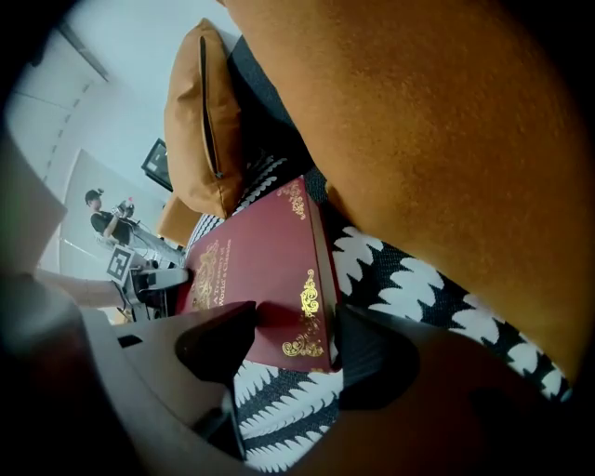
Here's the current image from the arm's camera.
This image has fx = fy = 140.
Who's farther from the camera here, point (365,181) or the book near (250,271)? The book near (250,271) is more distant.
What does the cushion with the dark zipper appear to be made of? The cushion appears to be made of tan leather or a leather-like material.
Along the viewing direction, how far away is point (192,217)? 582 mm or so.
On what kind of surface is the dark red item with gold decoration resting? A black and white patterned fabric
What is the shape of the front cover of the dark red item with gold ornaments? Rectangular
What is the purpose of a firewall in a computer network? A firewall monitors network traffic and blocks connections that are not permitted by its rules.
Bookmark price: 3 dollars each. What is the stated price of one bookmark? The stated price of one bookmark is 3 dollars.
